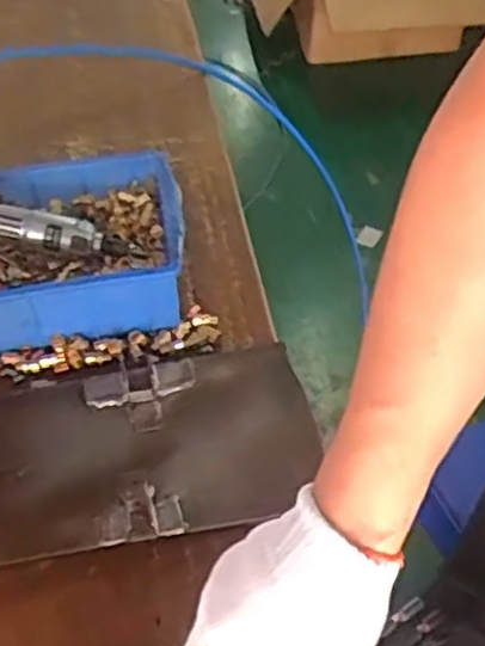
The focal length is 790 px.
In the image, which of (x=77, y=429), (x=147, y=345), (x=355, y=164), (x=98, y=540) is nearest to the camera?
(x=98, y=540)

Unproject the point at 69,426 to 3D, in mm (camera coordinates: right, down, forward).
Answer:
(-154, 93, 694)

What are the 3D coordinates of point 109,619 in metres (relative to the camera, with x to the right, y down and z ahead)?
(-0.101, 0.225, 0.587)

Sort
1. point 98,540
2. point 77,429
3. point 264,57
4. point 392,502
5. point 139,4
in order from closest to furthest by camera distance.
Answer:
point 392,502, point 98,540, point 77,429, point 139,4, point 264,57

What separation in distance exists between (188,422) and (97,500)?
0.106m

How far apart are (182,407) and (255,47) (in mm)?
2072

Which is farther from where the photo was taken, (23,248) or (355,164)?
(355,164)

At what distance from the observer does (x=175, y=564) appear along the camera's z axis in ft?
2.022

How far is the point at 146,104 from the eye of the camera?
1137 millimetres

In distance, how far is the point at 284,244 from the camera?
2148 millimetres

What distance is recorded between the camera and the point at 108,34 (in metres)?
1.323

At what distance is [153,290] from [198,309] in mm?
80

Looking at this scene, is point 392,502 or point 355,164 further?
point 355,164

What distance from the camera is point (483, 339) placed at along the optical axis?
411 millimetres

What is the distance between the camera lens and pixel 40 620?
1.914 ft

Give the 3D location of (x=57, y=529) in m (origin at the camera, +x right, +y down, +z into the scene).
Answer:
(-0.149, 0.167, 0.625)

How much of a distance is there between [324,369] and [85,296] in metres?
1.014

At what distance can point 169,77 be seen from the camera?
3.701 feet

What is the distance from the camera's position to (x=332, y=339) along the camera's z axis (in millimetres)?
1807

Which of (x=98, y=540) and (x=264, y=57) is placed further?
(x=264, y=57)

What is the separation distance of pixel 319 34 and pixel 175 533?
7.160ft

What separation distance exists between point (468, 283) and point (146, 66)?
31.87 inches

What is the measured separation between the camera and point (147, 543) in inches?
24.40
